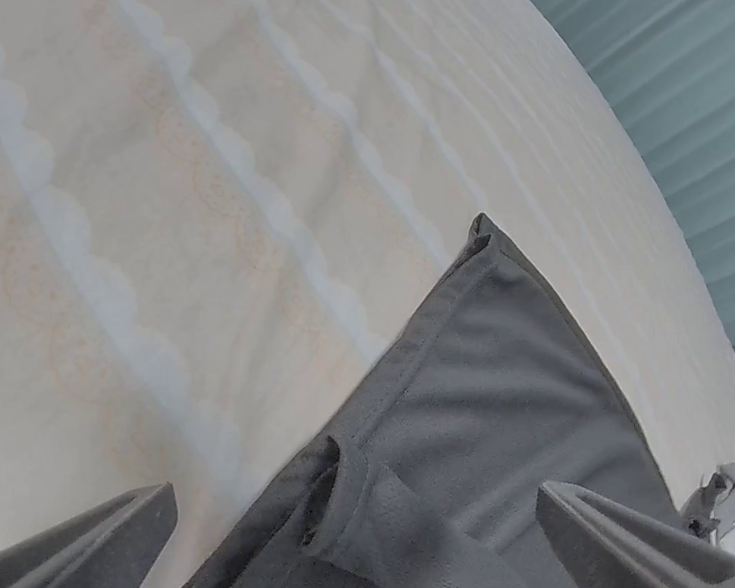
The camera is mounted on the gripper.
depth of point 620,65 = 116.8 cm.
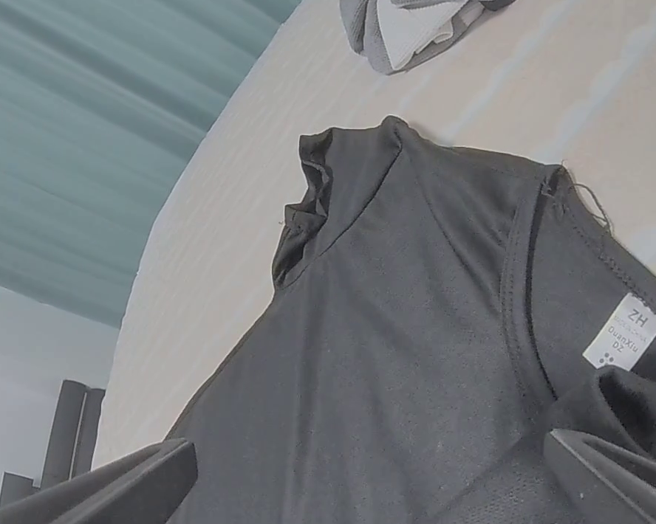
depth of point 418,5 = 27.0 cm.
